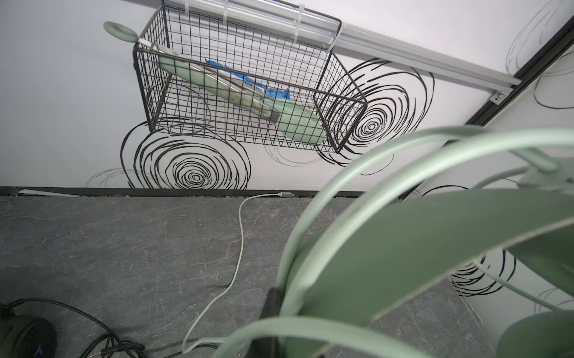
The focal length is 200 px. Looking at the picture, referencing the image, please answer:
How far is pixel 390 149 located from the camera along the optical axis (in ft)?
0.283

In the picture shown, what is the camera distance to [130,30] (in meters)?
0.180

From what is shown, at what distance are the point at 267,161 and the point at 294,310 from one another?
0.526 m

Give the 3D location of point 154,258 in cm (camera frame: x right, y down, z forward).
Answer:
(-28.0, 15.4, 42.9)

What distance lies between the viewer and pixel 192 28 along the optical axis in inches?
11.88

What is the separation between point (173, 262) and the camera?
0.434 meters

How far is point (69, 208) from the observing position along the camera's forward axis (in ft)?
1.467

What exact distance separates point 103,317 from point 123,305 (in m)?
0.029

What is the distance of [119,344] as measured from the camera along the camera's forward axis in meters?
0.333

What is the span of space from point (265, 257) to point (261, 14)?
1.485 ft

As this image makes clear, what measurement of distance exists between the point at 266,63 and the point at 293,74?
5.6 centimetres

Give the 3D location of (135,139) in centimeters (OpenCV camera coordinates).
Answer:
(-34.1, -9.2, 45.7)

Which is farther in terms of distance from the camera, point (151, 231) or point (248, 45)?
point (151, 231)

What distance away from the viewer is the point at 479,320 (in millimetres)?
571

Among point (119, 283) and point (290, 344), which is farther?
point (119, 283)

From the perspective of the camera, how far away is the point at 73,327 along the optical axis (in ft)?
1.098

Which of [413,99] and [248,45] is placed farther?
[413,99]
